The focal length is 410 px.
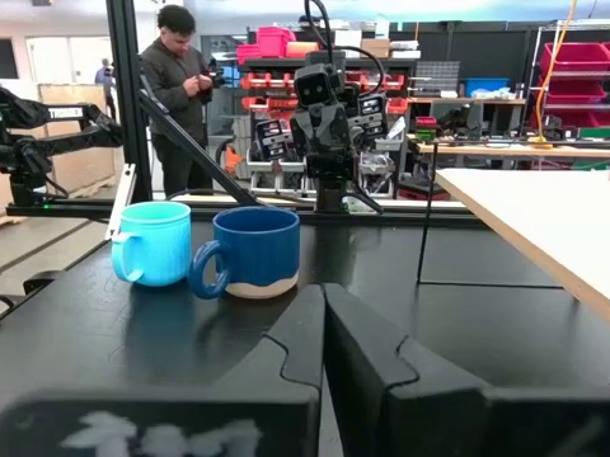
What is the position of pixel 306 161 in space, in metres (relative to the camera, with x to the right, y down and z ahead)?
(0.002, -0.120, 0.744)

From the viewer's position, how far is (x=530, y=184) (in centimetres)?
42.5

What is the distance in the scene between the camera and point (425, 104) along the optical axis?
150.18 inches

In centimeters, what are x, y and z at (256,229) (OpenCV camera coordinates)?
(-6.5, 0.1, 54.0)

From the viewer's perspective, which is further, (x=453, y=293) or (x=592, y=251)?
(x=453, y=293)

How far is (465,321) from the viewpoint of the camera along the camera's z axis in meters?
0.452

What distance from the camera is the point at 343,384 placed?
81 mm

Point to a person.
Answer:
(179, 79)

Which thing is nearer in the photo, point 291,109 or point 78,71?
point 291,109

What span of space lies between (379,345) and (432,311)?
426mm

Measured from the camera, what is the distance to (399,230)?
73.5cm

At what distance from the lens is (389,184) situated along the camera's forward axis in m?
2.574

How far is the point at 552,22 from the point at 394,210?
472.1 centimetres

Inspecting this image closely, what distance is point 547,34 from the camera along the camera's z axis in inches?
170.95

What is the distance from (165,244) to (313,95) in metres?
0.295

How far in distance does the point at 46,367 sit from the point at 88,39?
4402 mm

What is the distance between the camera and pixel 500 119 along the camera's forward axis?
169.48 inches
